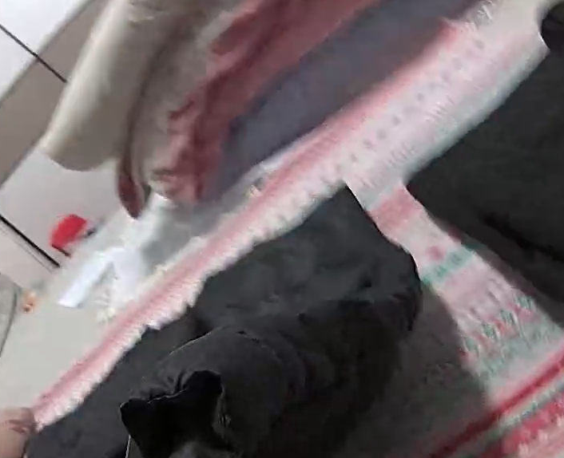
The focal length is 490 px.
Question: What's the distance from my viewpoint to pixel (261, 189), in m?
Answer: Looks like 0.877 meters.

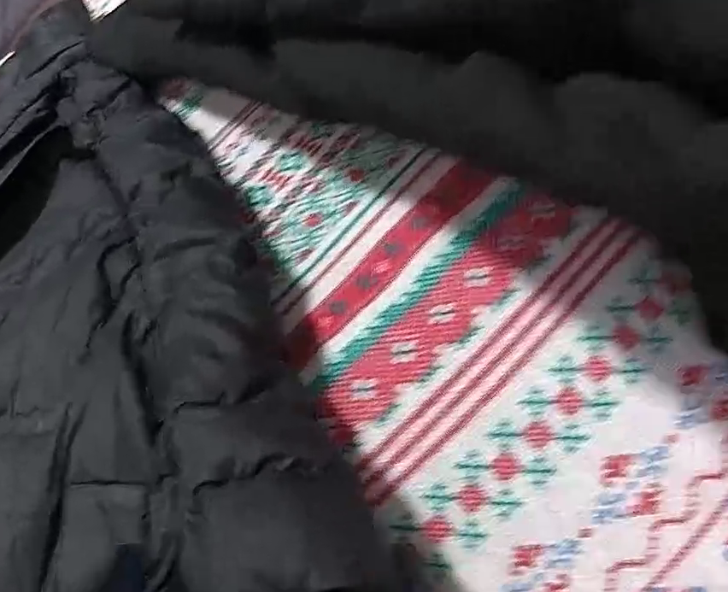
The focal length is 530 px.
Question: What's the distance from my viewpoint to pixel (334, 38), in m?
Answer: Looks like 0.130 meters.

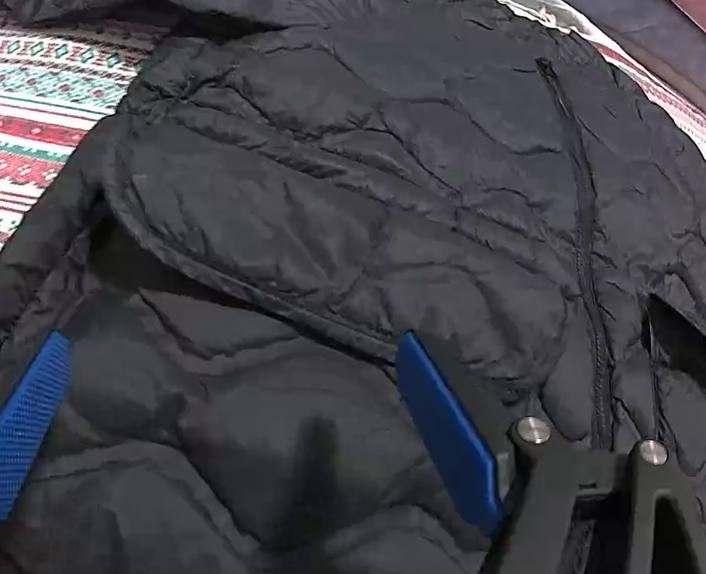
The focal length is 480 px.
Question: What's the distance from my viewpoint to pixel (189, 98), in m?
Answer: Looks like 0.196 meters.

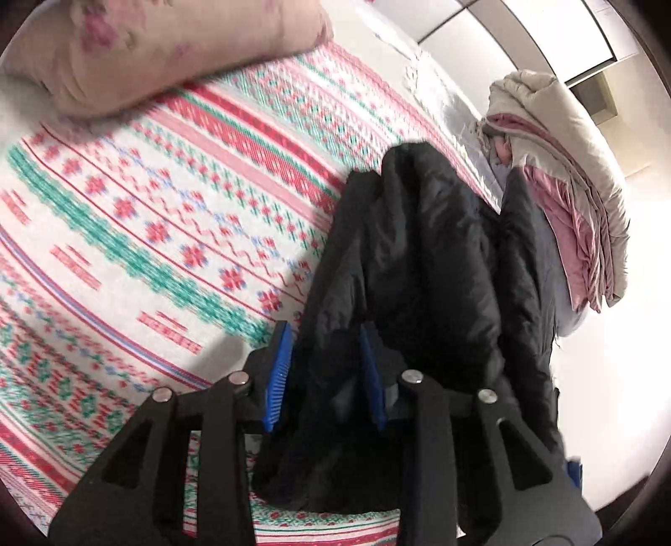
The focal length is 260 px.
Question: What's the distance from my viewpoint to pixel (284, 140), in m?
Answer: Looks like 0.209 meters.

